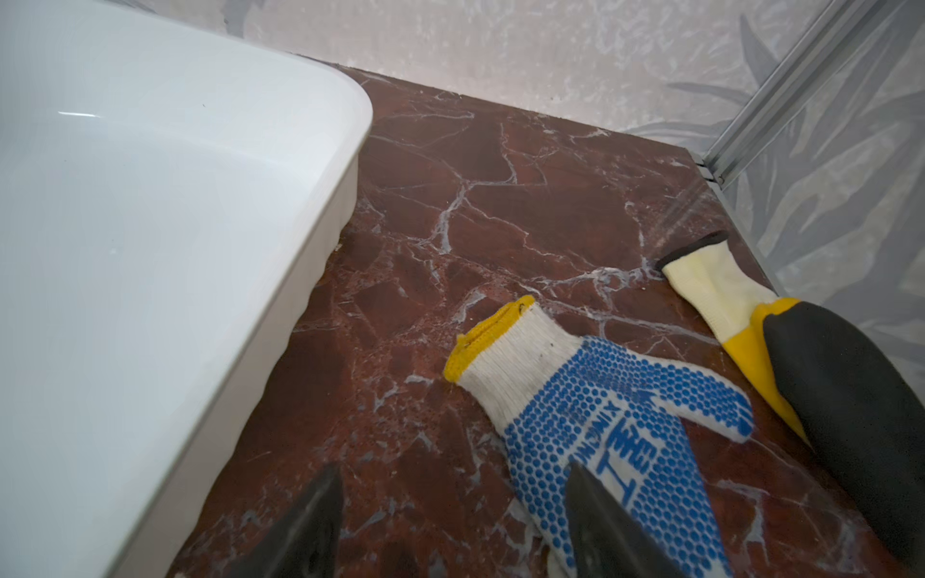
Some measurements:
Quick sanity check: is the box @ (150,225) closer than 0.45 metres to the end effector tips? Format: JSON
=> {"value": true}
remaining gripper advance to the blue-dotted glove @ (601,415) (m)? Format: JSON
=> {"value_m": 0.062}
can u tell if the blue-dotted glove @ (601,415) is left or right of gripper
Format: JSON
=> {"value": "right"}
